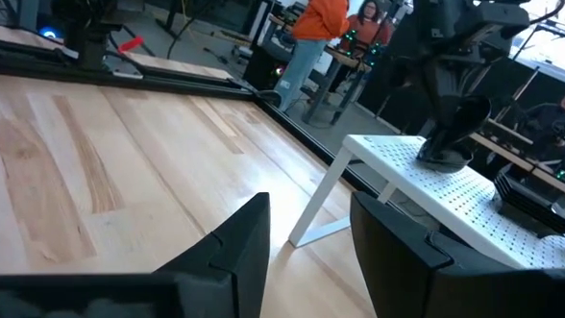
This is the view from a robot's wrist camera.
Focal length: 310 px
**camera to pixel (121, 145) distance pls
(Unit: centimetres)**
40.0

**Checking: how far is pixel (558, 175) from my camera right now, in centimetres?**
256.4

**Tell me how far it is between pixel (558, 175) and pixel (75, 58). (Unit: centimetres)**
337.6

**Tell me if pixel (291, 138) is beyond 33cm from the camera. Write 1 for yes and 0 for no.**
1

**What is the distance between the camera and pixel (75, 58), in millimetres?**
476

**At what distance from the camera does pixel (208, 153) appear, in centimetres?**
47.8

